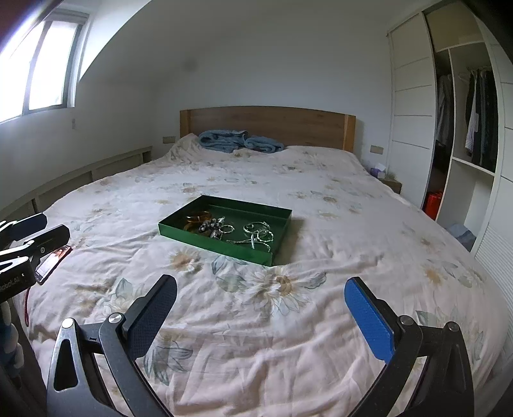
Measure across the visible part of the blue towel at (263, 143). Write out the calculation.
True size: about 33.8 cm
Endpoints: (245, 139), (283, 149)
Size in the image = sqrt((283 - 245)^2 + (149 - 139)^2) = 39 px
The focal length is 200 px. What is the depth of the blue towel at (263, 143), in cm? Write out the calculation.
Depth = focal length * true size / size in the image = 200 * 33.8 / 39 = 173.3 cm
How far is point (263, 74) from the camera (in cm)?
166.7
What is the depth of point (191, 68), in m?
1.662
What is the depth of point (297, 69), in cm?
160.8
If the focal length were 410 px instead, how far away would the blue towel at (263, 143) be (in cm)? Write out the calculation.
Depth = focal length * true size / size in the image = 410 * 33.8 / 39 = 355.3 cm
